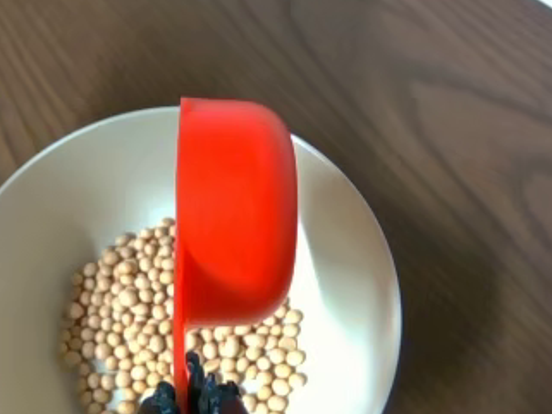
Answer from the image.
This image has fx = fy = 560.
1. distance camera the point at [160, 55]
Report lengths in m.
Approx. 0.384 m
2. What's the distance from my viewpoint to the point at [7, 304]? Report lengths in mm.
Approx. 222 mm
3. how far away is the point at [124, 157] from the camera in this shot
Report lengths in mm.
Approx. 242 mm
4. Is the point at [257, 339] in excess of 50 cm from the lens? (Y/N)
N
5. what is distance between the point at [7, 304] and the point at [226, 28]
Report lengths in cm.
Approx. 25.1 cm
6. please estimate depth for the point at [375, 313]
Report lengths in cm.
Approx. 19.5 cm
